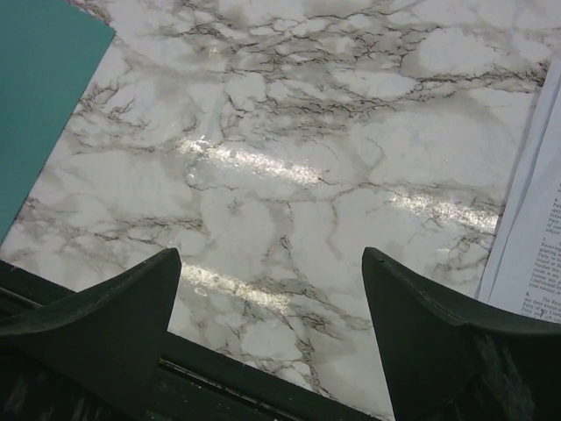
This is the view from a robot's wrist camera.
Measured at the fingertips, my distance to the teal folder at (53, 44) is 41.5 centimetres.
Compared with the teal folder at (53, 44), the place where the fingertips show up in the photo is lower.
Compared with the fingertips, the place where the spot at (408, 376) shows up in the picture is lower.
